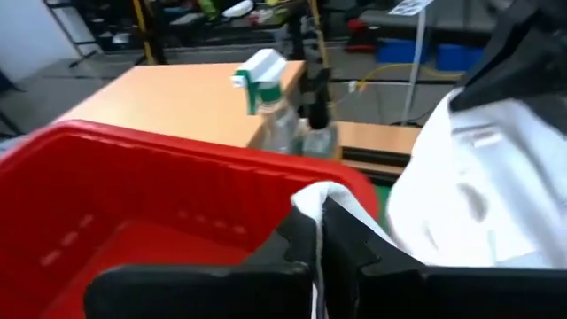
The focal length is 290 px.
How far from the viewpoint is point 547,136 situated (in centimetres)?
21.3

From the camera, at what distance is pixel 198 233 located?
1.451 feet

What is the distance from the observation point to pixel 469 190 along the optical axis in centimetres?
22.5

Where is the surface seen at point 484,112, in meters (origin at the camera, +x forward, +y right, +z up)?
(0.233, 0.163, 0.042)

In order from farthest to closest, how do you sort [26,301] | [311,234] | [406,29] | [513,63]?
[406,29], [26,301], [513,63], [311,234]

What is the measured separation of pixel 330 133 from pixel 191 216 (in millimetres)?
232

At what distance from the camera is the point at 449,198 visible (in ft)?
0.742

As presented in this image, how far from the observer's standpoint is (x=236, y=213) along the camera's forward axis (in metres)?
0.363

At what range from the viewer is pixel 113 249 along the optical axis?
17.87 inches

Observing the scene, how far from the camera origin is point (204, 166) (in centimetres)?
32.9

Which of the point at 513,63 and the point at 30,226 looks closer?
the point at 513,63

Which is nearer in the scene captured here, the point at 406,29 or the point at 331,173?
the point at 331,173

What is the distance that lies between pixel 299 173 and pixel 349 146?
1.112 ft

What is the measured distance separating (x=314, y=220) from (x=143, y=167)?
1.139 ft

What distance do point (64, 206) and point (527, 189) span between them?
53.0 centimetres

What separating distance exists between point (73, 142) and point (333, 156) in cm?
35.4

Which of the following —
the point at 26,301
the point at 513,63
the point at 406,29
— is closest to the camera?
the point at 513,63

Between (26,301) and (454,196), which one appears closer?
(454,196)

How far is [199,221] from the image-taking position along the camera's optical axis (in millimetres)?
416

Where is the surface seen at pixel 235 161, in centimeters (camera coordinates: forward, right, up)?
(30.8, -5.4, 0.1)

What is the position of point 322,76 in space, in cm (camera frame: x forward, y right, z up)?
(40.2, 5.2, 12.1)

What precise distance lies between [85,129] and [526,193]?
47.6 centimetres

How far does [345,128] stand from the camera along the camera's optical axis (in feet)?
2.167
